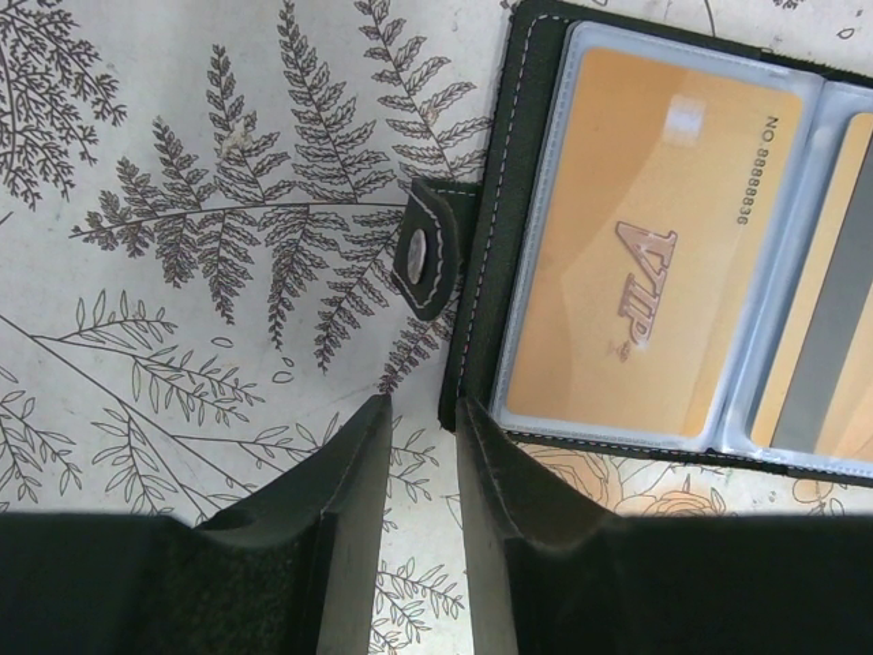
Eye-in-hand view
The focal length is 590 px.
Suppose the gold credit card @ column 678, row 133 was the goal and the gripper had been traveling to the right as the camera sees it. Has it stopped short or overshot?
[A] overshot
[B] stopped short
[B] stopped short
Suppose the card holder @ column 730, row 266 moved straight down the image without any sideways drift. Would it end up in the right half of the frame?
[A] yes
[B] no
[A] yes
